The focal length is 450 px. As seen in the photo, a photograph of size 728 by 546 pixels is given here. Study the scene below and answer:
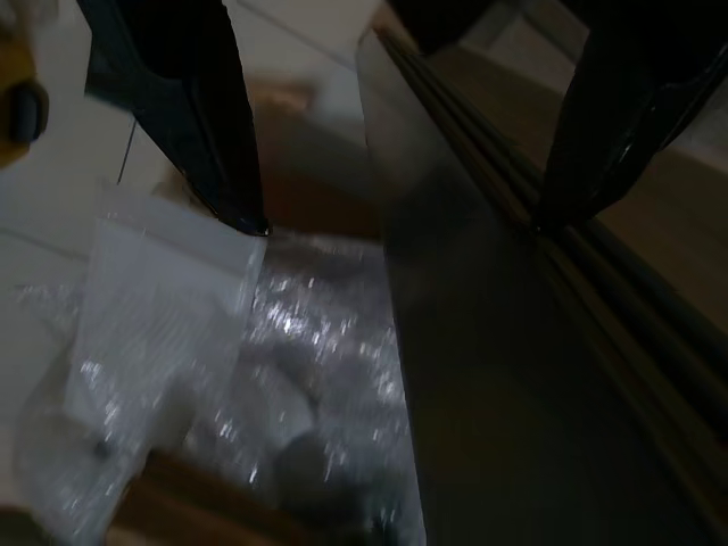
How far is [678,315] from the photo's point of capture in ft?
0.264

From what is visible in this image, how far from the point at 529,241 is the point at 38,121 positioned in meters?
0.919

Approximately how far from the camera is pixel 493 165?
0.410 feet

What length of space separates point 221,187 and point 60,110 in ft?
2.964

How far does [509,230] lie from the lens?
108 mm

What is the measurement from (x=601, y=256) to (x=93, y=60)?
88.4cm

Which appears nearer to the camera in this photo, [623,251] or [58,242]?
[623,251]

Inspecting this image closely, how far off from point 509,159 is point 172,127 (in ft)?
0.293

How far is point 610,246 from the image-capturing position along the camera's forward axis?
94 mm

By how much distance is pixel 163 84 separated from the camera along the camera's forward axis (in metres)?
0.064

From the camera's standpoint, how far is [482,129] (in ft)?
0.478

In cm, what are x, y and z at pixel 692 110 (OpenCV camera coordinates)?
(5.2, -2.7, 7.0)

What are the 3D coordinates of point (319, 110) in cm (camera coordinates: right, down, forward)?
(-8.0, -31.1, 80.4)

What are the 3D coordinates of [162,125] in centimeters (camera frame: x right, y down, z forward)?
(-3.2, -2.5, 7.1)

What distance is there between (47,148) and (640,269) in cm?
99.1

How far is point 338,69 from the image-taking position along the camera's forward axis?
2.504 ft

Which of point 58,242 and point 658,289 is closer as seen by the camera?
point 658,289

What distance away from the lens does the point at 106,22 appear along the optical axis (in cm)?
6.0

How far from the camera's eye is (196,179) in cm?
8.4

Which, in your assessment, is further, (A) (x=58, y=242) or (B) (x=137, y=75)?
(A) (x=58, y=242)

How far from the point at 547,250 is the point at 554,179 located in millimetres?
15

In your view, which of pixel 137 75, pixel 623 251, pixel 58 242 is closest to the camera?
pixel 137 75

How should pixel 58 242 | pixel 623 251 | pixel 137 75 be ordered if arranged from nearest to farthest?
pixel 137 75, pixel 623 251, pixel 58 242
